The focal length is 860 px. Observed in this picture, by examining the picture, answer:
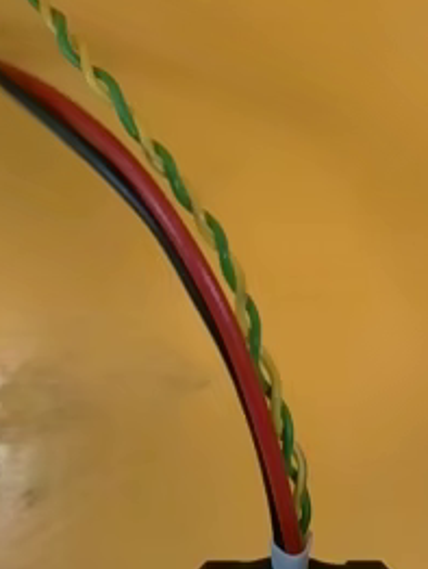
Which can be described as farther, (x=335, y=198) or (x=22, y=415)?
(x=22, y=415)

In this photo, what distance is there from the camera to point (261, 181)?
4.74 inches

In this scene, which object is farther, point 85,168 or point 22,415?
point 22,415

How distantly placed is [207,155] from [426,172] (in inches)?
1.21

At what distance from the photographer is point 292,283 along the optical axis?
12.8cm

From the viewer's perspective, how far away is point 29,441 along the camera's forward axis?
0.484 ft

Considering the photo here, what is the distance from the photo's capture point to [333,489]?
0.14 meters

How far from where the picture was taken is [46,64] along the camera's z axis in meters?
0.12

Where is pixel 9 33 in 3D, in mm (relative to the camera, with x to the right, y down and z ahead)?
(-27, -34, 115)

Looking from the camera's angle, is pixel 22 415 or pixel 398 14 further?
pixel 22 415

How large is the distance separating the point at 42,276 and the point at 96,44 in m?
0.04

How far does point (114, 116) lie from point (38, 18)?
16 mm

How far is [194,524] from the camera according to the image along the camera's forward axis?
152 millimetres

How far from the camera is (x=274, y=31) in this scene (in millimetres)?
110

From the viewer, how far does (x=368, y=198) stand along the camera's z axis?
0.12 meters

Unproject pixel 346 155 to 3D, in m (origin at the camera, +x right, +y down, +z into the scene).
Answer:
(0.018, -0.018, 0.117)

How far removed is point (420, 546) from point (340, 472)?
0.067 ft
